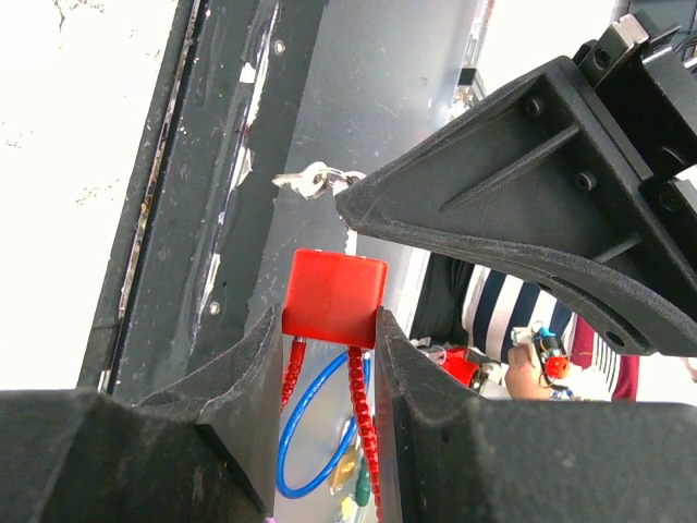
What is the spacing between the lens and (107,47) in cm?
26.4

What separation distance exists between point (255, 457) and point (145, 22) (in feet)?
1.028

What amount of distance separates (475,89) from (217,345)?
64.7 centimetres

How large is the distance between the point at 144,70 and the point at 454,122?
242 mm

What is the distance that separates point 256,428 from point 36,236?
0.861 ft

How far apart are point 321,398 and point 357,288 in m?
0.482

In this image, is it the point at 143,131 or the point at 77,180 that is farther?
the point at 143,131

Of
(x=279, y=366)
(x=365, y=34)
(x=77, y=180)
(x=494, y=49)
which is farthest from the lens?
(x=494, y=49)

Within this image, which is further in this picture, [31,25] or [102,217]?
[102,217]

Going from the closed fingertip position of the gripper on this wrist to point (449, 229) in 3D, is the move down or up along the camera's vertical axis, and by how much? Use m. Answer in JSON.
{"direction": "up", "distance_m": 0.031}

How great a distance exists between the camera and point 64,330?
280 mm

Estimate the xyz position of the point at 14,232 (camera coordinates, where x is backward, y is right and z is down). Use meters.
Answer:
(-0.244, -0.195, -0.020)

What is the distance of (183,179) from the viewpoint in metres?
0.333

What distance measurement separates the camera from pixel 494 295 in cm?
100.6

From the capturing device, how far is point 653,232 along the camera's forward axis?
0.123 meters

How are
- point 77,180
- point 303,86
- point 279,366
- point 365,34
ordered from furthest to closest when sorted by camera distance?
point 365,34
point 303,86
point 77,180
point 279,366

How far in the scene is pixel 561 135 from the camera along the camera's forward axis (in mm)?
132

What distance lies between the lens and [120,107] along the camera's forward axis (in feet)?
0.913

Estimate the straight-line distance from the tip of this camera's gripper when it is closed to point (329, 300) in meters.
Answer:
0.009

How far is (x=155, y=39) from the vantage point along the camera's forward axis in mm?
288

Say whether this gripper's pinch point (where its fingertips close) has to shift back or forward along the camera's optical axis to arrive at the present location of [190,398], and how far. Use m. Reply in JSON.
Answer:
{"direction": "back", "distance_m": 0.075}

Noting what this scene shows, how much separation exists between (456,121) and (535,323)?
95.2cm

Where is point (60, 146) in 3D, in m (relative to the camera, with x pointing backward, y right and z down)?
(-0.254, -0.175, -0.072)

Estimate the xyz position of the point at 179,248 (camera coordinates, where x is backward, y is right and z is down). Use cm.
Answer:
(-34.3, -13.9, -1.4)

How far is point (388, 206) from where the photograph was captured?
147 millimetres

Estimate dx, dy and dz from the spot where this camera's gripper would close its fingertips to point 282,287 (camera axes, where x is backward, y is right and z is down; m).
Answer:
(-0.314, -0.068, 0.003)

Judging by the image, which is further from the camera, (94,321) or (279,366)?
(94,321)
